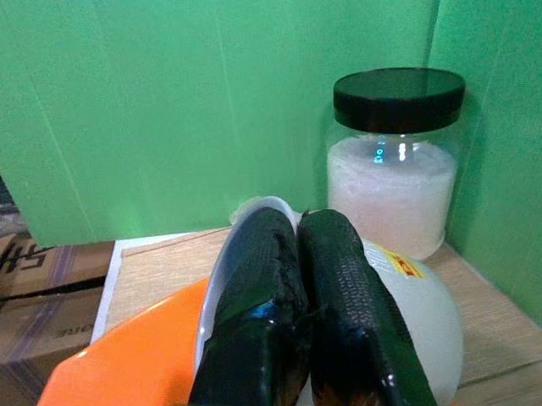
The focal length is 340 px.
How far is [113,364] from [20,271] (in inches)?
25.35

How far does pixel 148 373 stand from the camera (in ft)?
0.666

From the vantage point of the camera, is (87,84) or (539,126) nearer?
(539,126)

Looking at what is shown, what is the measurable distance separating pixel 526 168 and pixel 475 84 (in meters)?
0.075

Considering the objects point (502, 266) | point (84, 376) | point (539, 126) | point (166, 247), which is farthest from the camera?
point (166, 247)

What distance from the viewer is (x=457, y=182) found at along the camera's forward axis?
0.294 m

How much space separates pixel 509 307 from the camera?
262 mm

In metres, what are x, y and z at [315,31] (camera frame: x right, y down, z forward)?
(0.039, -0.147, 0.300)

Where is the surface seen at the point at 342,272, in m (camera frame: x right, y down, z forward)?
(0.014, 0.014, 0.066)

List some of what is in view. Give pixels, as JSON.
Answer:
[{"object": "jar", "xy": [398, 156]}]

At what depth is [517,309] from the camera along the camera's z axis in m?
0.259

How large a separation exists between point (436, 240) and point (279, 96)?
19.0 cm

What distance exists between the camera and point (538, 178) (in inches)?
8.72

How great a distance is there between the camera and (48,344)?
53.9cm

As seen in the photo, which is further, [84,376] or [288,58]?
[288,58]

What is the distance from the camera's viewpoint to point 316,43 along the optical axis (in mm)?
305

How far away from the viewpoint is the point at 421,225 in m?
0.274

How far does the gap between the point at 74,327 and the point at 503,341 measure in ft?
1.952
